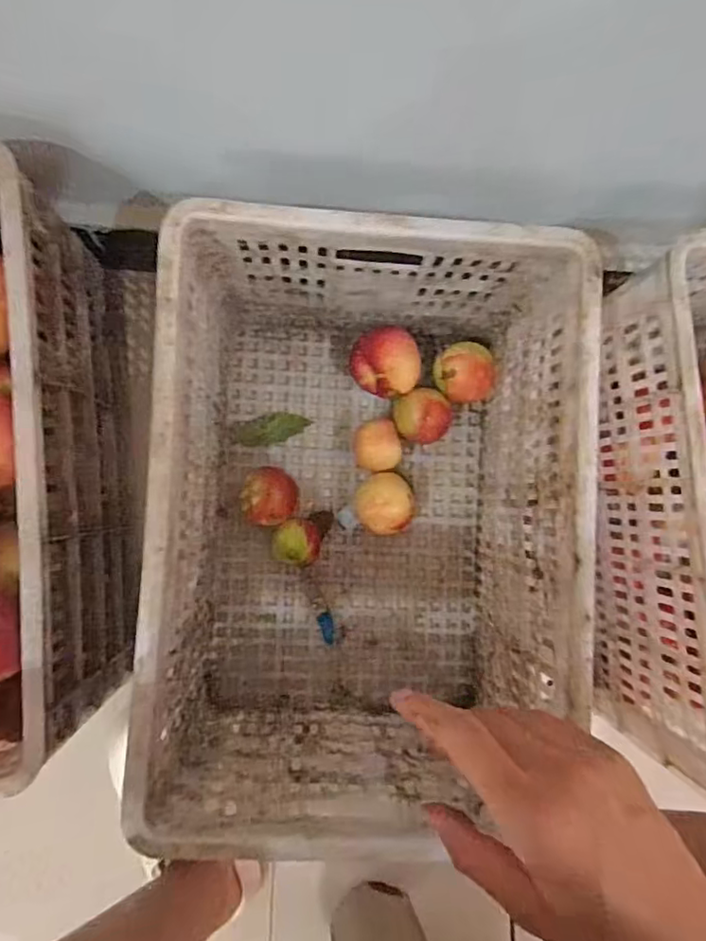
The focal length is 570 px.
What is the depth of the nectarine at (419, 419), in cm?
66.2
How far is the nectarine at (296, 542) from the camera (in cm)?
65.1
